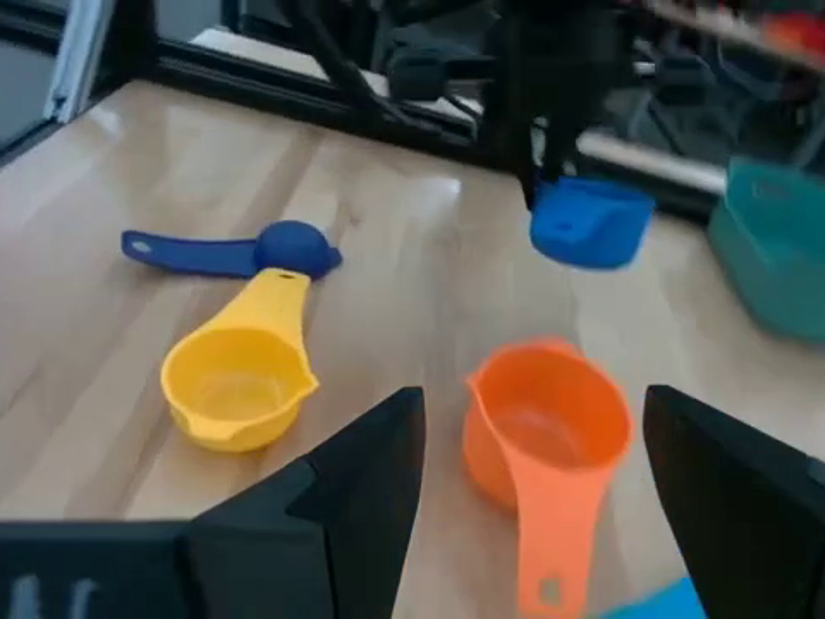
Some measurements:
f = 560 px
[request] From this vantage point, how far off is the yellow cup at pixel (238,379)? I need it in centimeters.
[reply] 29.0 cm.
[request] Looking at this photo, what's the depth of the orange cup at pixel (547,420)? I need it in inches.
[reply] 12.8 in.
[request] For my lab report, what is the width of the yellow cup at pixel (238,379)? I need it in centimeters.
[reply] 7.8 cm.
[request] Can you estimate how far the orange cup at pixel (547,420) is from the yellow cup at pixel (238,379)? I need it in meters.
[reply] 0.172 m.
